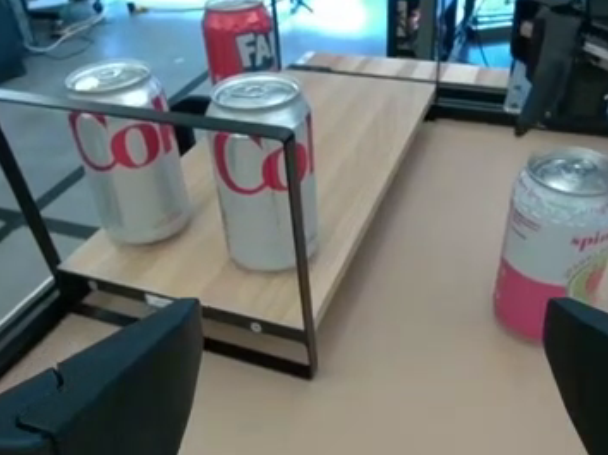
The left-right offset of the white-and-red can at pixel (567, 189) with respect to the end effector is 13.2 cm to the right.
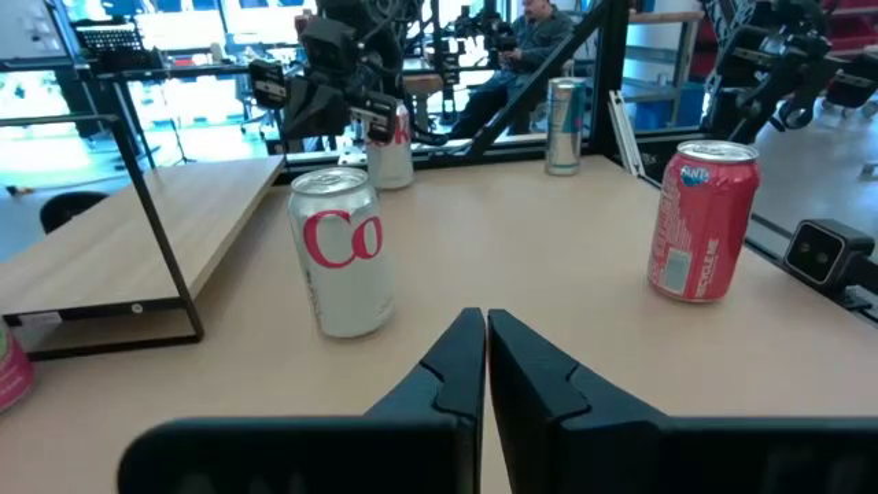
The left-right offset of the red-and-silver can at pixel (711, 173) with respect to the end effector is 19.1 cm to the right.
